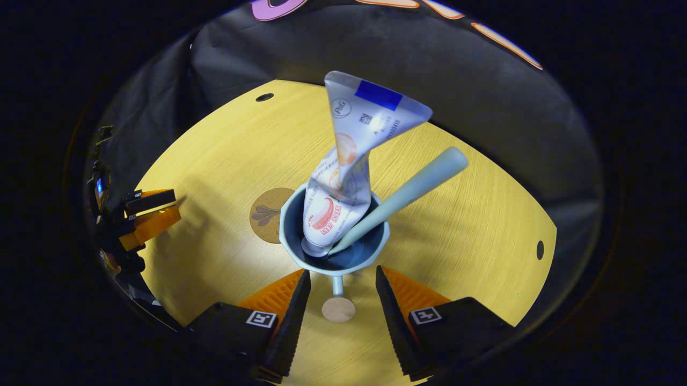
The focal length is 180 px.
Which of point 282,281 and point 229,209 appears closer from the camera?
point 282,281

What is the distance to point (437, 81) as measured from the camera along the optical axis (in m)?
0.22

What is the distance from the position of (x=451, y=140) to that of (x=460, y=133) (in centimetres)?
4.4

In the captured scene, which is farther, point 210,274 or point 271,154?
point 271,154

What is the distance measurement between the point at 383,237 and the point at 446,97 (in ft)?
1.13

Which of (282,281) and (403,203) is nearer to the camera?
(403,203)

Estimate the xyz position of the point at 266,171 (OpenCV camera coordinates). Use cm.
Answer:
(-13.2, -5.2, 27.0)

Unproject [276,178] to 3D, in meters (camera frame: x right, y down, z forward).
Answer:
(-0.109, -0.036, 0.263)

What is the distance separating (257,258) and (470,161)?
0.41 m

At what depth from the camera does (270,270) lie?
7.69 inches

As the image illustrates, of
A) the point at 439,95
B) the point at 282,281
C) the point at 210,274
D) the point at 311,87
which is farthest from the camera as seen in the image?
the point at 311,87

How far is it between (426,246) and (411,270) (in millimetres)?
41

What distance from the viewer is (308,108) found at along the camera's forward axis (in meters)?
0.35

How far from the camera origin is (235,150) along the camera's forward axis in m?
0.30

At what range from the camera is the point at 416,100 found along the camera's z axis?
0.969 ft

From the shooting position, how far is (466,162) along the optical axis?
60 millimetres

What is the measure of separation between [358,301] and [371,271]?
0.05 meters

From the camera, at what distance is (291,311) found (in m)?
0.07

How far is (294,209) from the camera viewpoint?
0.14 m

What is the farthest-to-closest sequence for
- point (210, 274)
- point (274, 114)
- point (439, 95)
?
point (274, 114)
point (439, 95)
point (210, 274)

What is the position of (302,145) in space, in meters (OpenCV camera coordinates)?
(-0.075, -0.108, 0.294)

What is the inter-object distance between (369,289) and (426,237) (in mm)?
106

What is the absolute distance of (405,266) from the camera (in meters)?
0.19
